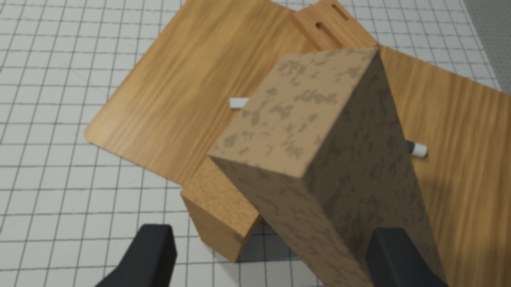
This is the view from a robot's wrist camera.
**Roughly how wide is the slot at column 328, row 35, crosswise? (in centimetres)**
1

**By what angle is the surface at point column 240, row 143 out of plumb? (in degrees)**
50

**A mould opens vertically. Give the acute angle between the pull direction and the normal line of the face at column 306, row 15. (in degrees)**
0

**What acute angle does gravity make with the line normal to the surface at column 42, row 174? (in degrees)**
0

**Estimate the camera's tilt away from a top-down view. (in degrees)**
25

